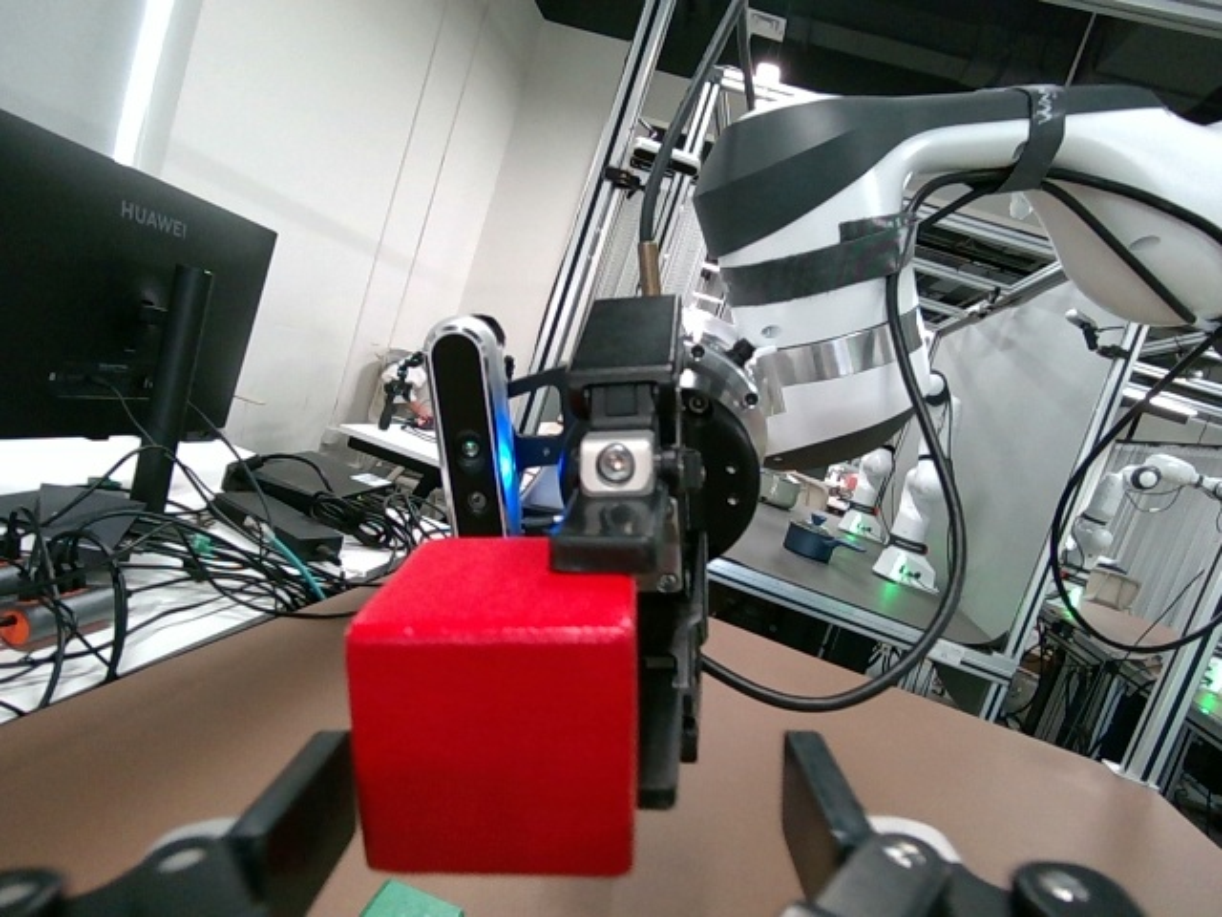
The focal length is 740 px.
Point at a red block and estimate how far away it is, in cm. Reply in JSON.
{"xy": [489, 660], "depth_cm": 12.3}
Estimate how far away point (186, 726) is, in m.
0.59
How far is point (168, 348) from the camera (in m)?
0.93
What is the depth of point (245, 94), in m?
2.93
